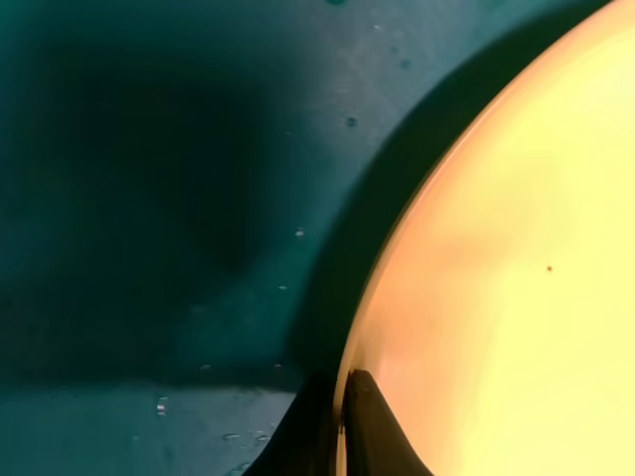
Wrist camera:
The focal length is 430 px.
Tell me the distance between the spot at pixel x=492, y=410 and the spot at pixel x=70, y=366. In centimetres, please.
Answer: 9.8 centimetres.
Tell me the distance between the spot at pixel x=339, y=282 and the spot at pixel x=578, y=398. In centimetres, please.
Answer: 7.6 centimetres.
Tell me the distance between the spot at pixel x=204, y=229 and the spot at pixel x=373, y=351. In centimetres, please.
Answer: 4.4 centimetres.
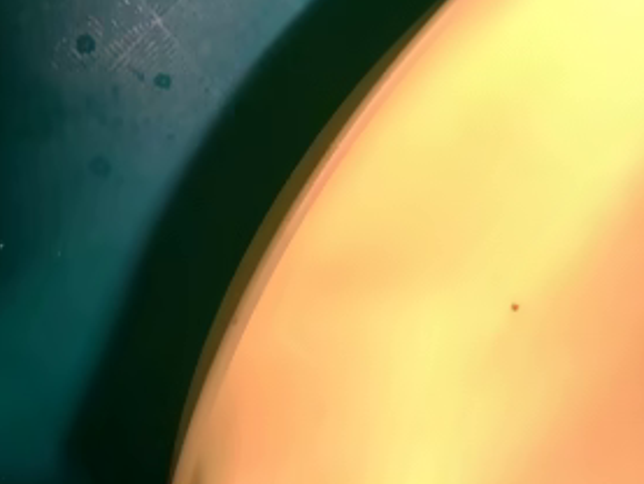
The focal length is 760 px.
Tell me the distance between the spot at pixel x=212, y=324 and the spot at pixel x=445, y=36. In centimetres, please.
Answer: 4.3 centimetres.
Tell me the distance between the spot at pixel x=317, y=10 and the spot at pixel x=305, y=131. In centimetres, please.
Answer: 1.3 centimetres.
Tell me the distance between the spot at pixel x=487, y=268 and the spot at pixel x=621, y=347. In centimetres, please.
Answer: 2.9 centimetres.
